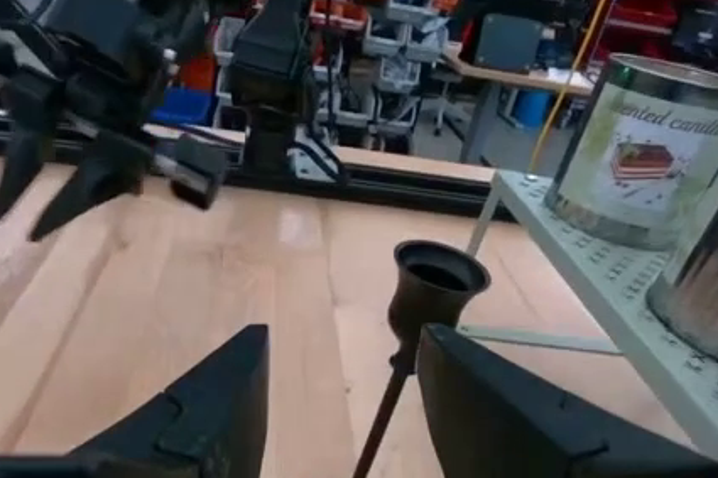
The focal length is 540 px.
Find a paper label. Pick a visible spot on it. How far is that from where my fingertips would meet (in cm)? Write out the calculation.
Where the fingertips would meet: at (341, 344), depth ≈ 10.9 cm
Paper label: at (654, 144), depth ≈ 26.7 cm
Forward = object depth − fingertip depth = 26.7 − 10.9 = 15.8 cm
Right of the fingertips ≈ 17.2 cm
Down from the fingertips ≈ -7.2 cm
Distance = √(forward² + right² + down²) = √(15.8² + 17.2² + (-7.2)²) = 24.4 cm
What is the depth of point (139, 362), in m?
0.35
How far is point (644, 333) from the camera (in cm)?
21.7
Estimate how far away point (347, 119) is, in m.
2.17
